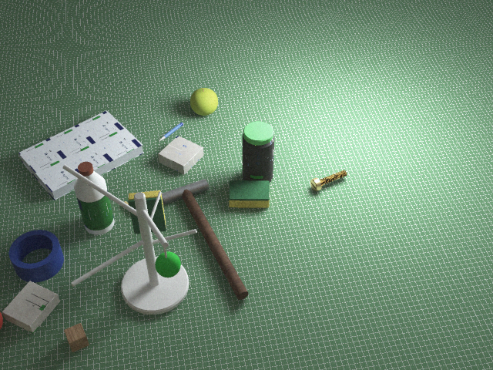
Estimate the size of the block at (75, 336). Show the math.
Real span ~ 4.2 cm
Edges: (72, 327), (80, 347)
Span in the image = sqrt((80 - 72)**2 + (347 - 327)**2) = 22 px
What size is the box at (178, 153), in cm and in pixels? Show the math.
Real span ~ 8.4 cm
Edges: (165, 147), (196, 162)
Span in the image = sqrt((196 - 165)**2 + (162 - 147)**2) = 34 px
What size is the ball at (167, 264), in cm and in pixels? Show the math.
Real span ~ 4.0 cm
Edges: (167, 252), (167, 277)
Span in the image = 277 - 252 = 25 px
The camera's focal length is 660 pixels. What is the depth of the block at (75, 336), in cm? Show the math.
Depth = focal length * real span / span in the image = 660 * 4.2 / 22 = 126.0 cm
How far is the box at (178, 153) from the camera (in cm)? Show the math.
Depth = focal length * real span / span in the image = 660 * 8.4 / 34 = 163.1 cm
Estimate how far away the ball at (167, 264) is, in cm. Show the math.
Depth = focal length * real span / span in the image = 660 * 4.0 / 25 = 105.6 cm
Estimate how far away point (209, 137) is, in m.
1.666
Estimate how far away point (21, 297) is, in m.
1.302
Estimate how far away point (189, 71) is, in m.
1.858
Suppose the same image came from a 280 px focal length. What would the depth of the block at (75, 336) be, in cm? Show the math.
Depth = focal length * real span / span in the image = 280 * 4.2 / 22 = 53.5 cm
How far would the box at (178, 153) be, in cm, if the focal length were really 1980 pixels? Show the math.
Depth = focal length * real span / span in the image = 1980 * 8.4 / 34 = 489.2 cm
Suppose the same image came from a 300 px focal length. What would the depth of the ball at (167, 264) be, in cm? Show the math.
Depth = focal length * real span / span in the image = 300 * 4.0 / 25 = 48.0 cm
